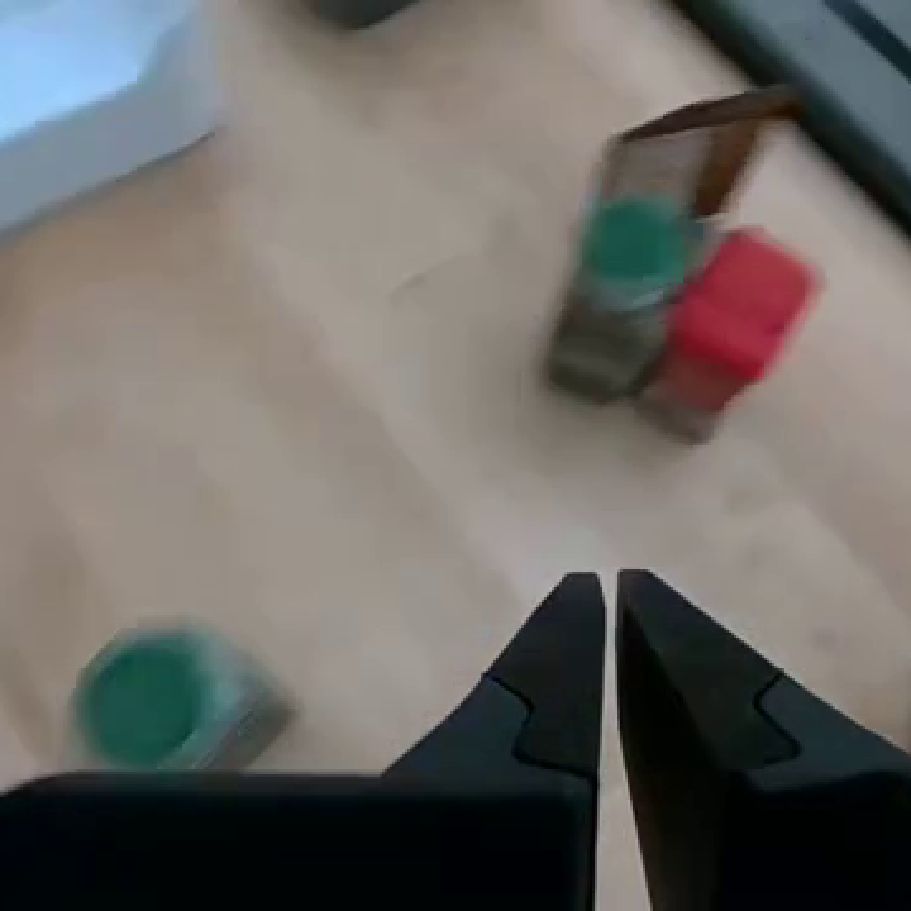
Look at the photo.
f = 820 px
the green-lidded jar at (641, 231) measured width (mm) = 38
